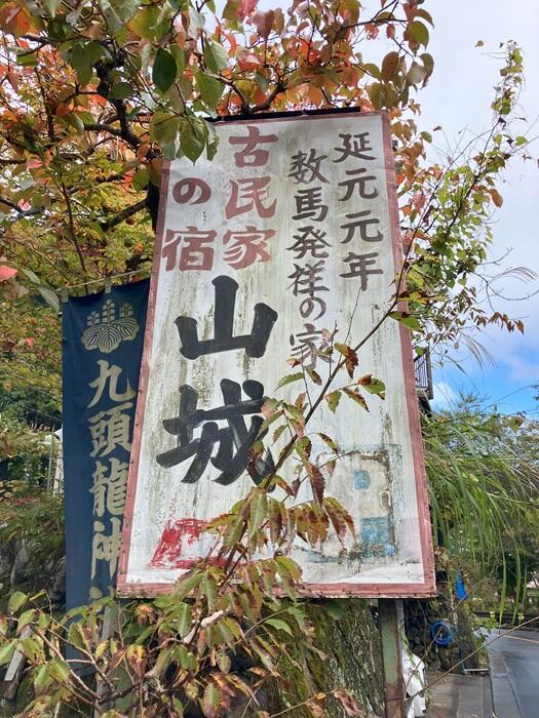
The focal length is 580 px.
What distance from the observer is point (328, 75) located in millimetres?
3326

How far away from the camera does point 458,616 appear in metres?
10.0

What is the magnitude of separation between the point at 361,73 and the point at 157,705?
136 inches

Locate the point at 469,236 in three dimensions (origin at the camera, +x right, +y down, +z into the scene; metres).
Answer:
(1.86, -1.14, 5.35)

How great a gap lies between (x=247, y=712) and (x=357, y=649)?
0.83 metres

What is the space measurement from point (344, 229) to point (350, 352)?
4.51ft

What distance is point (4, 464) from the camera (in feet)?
59.4

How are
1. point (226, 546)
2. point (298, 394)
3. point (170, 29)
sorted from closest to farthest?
point (226, 546), point (170, 29), point (298, 394)

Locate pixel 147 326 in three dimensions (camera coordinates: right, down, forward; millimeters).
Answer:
(-613, -162, 2889)

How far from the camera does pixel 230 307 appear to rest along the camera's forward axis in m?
2.89

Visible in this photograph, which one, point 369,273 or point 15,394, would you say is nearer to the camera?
point 369,273

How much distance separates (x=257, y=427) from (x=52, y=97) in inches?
98.7

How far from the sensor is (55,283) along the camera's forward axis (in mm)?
5117

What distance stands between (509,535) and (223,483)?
167 centimetres

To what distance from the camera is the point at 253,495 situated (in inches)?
61.9

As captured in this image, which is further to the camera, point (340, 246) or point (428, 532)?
point (340, 246)

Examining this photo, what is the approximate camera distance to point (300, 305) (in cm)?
282

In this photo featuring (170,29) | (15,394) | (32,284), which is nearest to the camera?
(170,29)

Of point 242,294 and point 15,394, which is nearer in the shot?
point 242,294

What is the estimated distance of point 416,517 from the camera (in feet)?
7.63

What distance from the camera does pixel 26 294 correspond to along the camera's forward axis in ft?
11.3

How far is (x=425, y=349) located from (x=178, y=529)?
327 centimetres

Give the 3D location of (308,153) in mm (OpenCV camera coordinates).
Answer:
(216, -1141, 3191)
